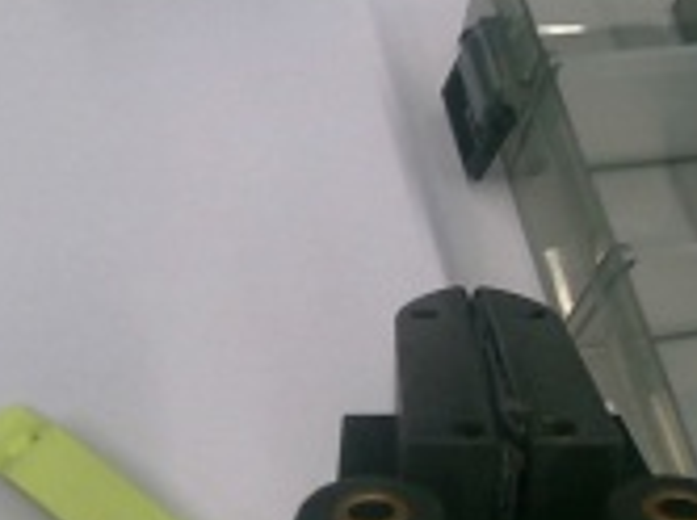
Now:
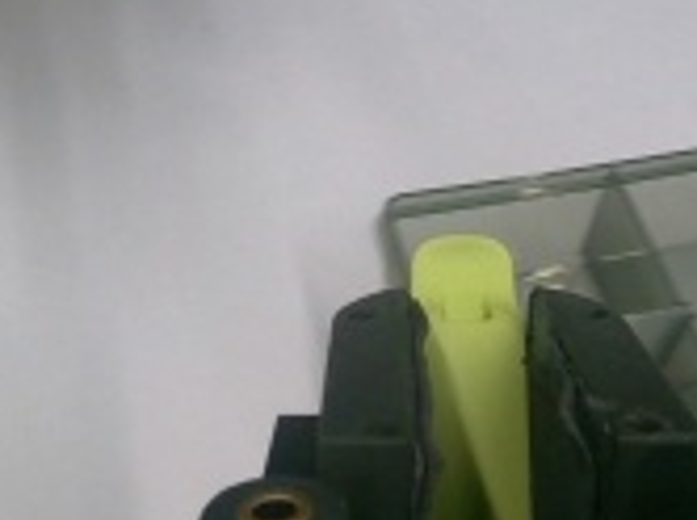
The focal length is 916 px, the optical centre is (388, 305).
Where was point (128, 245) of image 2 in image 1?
out of view
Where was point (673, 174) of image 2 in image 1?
out of view
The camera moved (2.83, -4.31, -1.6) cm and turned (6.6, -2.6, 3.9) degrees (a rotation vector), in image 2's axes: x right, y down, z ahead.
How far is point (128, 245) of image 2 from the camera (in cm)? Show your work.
Match in image 1: out of view, so can't triangulate
Depth ~ 27.6 cm
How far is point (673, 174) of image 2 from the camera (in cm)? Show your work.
Match in image 1: out of view, so can't triangulate
Depth ~ 25.4 cm
